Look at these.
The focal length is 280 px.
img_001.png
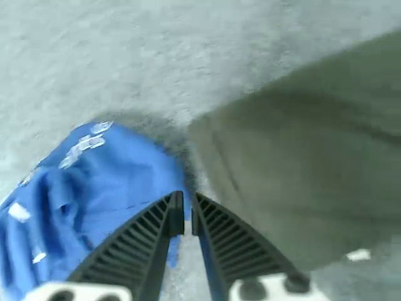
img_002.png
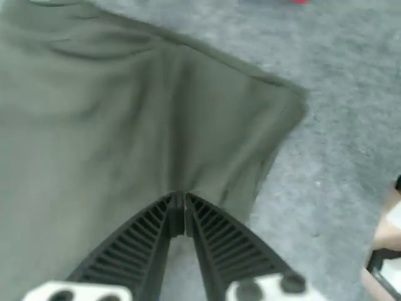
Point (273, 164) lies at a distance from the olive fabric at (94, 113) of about 12.8 centimeters.
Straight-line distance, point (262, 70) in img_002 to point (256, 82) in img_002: 0.9 centimeters.
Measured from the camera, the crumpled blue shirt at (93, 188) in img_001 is 21.5 centimeters away.
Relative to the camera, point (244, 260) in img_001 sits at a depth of 8.8 centimeters.
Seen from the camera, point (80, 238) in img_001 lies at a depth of 21.7 centimeters.
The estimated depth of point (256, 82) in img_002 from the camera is 18.9 centimeters.
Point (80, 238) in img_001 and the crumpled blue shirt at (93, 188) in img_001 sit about 4.0 centimeters from each other.
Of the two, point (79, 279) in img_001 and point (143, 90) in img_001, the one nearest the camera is point (79, 279) in img_001.
